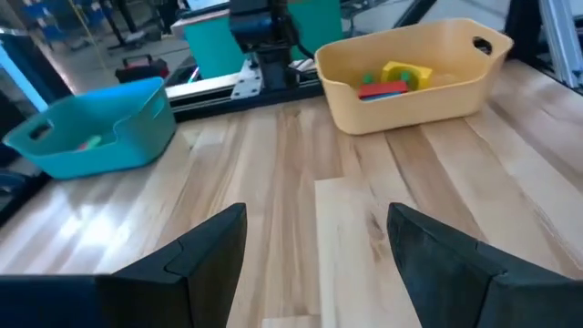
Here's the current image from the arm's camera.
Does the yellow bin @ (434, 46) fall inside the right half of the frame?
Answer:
yes
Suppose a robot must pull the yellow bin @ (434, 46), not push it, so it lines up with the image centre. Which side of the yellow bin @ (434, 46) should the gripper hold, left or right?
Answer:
left
